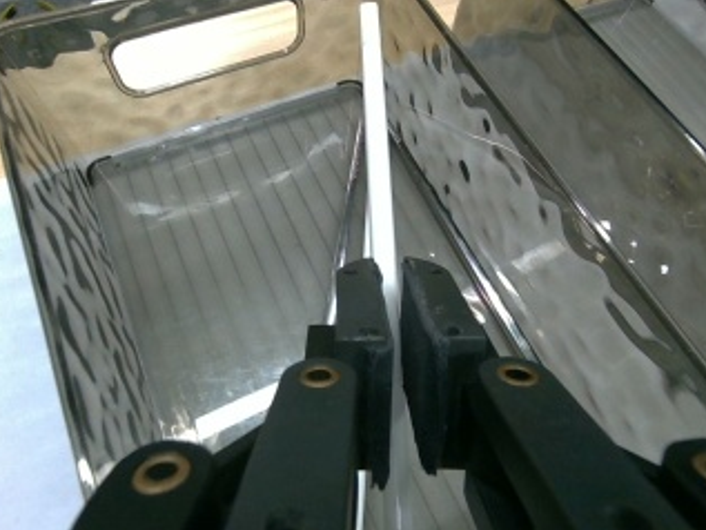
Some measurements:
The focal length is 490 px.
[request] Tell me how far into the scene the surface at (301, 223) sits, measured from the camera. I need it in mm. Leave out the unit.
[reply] 224
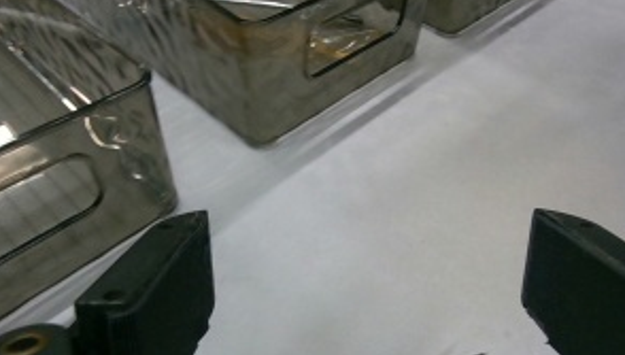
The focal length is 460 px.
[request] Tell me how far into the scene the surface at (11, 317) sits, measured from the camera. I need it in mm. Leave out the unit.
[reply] 190
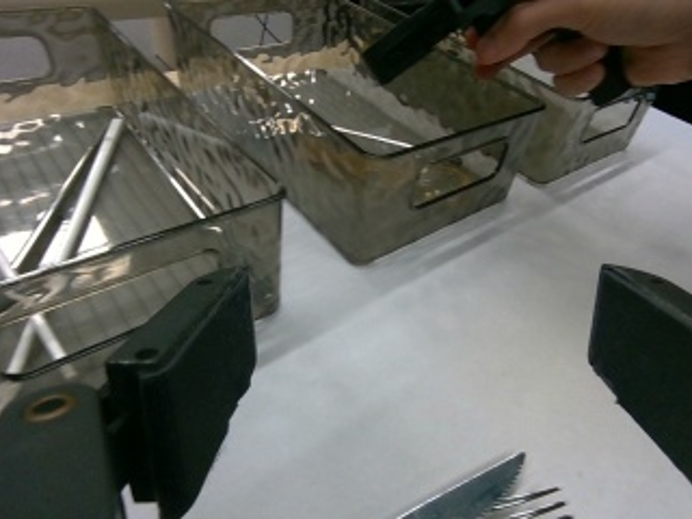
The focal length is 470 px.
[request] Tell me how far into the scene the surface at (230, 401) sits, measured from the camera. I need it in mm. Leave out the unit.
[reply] 88
